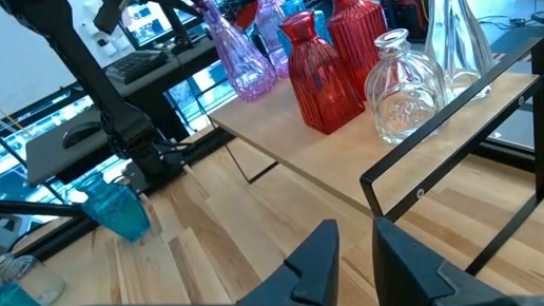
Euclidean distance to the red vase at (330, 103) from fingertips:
0.246 metres
